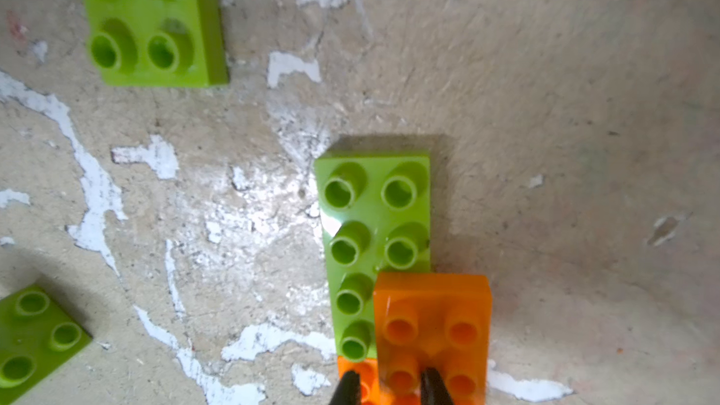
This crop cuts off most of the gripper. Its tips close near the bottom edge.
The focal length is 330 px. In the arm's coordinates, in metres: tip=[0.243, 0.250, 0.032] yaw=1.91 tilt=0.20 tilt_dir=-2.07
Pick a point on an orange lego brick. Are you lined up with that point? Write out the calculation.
Orange lego brick: pixel (430, 308)
Going straight down, the gripper lands at: (389, 387)
Gap right in the picture ~ 0.011 m
Gap up in the picture ~ 0.024 m
Picture right, in the arm's axes = (cos(yaw), sin(yaw)) = (cos(1.91), sin(1.91)) = (-0.333, 0.943)
Picture up, in the arm's axes = (-sin(yaw), cos(yaw)) = (-0.943, -0.333)
Move = gap right * picture right + gap up * picture up = 0.011 * (-0.333, 0.943) + 0.024 * (-0.943, -0.333) = (-0.026, 0.002) m
Goal = tip + move = (0.243, 0.250) + (-0.026, 0.002) = (0.217, 0.252) m
Distance to move = sqrt((-0.026)**2 + 0.002**2) = 0.026 m
Lined up (within 0.02 m)? 0.026 >= 0.02, so no
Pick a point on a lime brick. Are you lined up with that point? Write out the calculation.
Lime brick: pixel (371, 188)
Going straight down, the gripper lands at: (389, 387)
Gap right in the picture ~ -0.007 m
Gap up in the picture ~ 0.052 m
Picture right, in the arm's axes = (cos(yaw), sin(yaw)) = (cos(1.91), sin(1.91)) = (-0.333, 0.943)
Picture up, in the arm's axes = (-sin(yaw), cos(yaw)) = (-0.943, -0.333)
Move = gap right * picture right + gap up * picture up = -0.007 * (-0.333, 0.943) + 0.052 * (-0.943, -0.333) = (-0.047, -0.024) m
Goal = tip + move = (0.243, 0.250) + (-0.047, -0.024) = (0.196, 0.226) m
Distance to move = sqrt((-0.047)**2 + (-0.024)**2) = 0.053 m
Lined up (within 0.02 m)? 0.053 >= 0.02, so no
